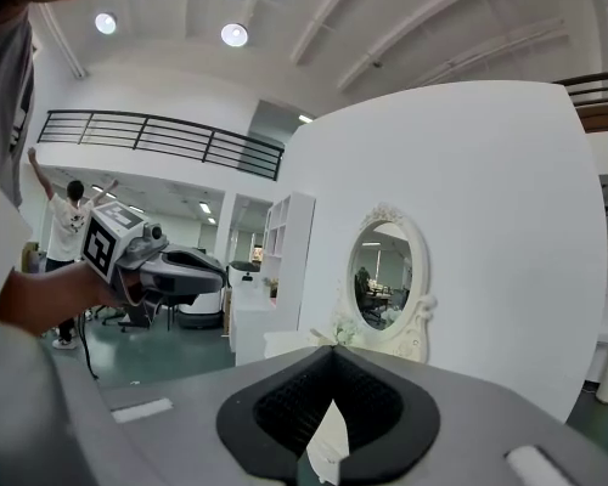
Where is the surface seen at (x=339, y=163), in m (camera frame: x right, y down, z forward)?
(0.301, -0.708, 1.530)

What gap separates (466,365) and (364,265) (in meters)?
0.741

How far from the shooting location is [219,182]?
139.79 inches

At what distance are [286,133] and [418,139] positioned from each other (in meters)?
4.616

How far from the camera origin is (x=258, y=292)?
2.466 meters

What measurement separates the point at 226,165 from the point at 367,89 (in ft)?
14.581

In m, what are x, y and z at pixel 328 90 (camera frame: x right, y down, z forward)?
(0.550, -4.356, 4.376)

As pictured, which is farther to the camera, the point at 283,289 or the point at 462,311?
the point at 283,289

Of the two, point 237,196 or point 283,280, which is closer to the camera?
point 283,280

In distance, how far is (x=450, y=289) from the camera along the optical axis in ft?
1.803

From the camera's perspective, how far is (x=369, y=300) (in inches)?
38.40

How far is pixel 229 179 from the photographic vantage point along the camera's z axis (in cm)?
362.0

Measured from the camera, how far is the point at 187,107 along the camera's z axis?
10.884ft

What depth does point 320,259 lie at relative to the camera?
62.00 inches

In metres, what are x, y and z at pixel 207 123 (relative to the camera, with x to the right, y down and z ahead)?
(-2.162, -2.578, 3.489)

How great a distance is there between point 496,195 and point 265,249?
2315mm

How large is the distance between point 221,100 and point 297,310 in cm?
474.9

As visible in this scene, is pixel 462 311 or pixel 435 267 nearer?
pixel 462 311

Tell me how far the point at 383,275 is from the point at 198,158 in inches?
161.30

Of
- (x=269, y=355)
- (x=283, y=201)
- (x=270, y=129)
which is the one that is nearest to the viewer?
(x=269, y=355)

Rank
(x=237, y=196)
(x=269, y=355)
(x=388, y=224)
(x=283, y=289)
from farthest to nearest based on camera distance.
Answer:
(x=237, y=196)
(x=283, y=289)
(x=269, y=355)
(x=388, y=224)

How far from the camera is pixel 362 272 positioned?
105.8cm

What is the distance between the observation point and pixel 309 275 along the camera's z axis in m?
1.725
